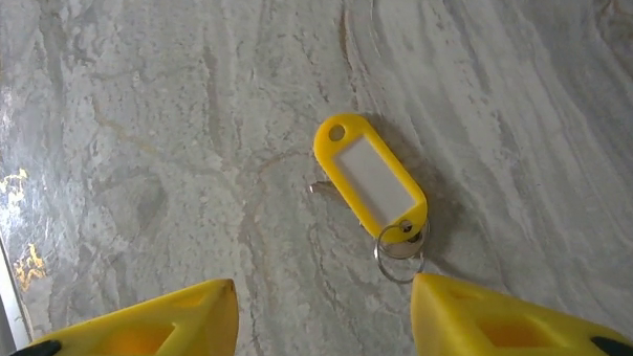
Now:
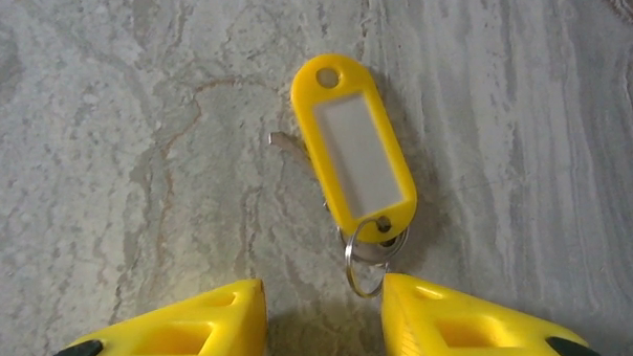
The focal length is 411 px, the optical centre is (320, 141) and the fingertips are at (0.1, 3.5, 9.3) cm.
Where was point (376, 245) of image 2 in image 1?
[405, 242]
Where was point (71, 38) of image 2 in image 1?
[184, 166]
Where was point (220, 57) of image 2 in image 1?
[267, 145]
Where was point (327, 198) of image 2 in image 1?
[359, 218]
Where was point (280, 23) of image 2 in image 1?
[296, 107]
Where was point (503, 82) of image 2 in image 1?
[476, 81]
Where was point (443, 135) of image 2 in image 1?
[437, 142]
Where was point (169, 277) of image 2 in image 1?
[277, 299]
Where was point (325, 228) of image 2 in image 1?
[368, 240]
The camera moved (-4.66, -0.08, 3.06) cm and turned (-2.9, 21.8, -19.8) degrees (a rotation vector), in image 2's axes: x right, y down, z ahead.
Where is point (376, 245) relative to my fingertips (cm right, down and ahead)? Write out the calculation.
Same point in image 1: (405, 242)
Lens distortion: small
With the camera's turn undone = (405, 242) rotated by (2.9, -21.8, 19.8) degrees = (214, 217)
Shift in x = 214 - 376 = -162 px
Pixels from centre = 214 - 320 = -106 px
Depth = (focal length · move right - pixels from centre · move ahead) / shift = (411 · (-4.66) - (-106) · 3.06) / (-162) = (-1915.26 - (-324.36)) / (-162) = -1590.9 / (-162) = 9.8 cm
Right of the camera = (x - centre x) · depth / focal length = (376 - 320) · 9.8 / 411 = 1.3 cm
Down from the camera = (y - centre y) · depth / focal length = (245 - 141) · 9.8 / 411 = 2.5 cm
From the fingertips = (right, down, depth) - fingertips = (1.3, 2.5, 9.8) - (0.1, 3.5, 9.3) = (1.2, -1.0, 0.5) cm
Is that point where the fingertips would close? maybe
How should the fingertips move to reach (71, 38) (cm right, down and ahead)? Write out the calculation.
Same point in image 1: (184, 166)
Lens distortion: small
With the camera's turn undone = (184, 166) rotated by (2.9, -21.8, 19.8) degrees = (-20, 58)
Shift in x = -20 - 71 = -91 px
Pixels from centre = -20 - 320 = -340 px
Depth = (focal length · move right - pixels from centre · move ahead) / shift = (411 · (-4.66) - (-340) · 3.06) / (-91) = (-1915.26 - (-1040.4)) / (-91) = -874.86 / (-91) = 9.6 cm
Right of the camera = (x - centre x) · depth / focal length = (71 - 320) · 9.6 / 411 = -5.8 cm
Down from the camera = (y - centre y) · depth / focal length = (38 - 141) · 9.6 / 411 = -2.4 cm
From the fingertips = (right, down, depth) - fingertips = (-5.8, -2.4, 9.6) - (0.1, 3.5, 9.3) = (-5.9, -5.9, 0.3) cm
Is that point where the fingertips would close? no
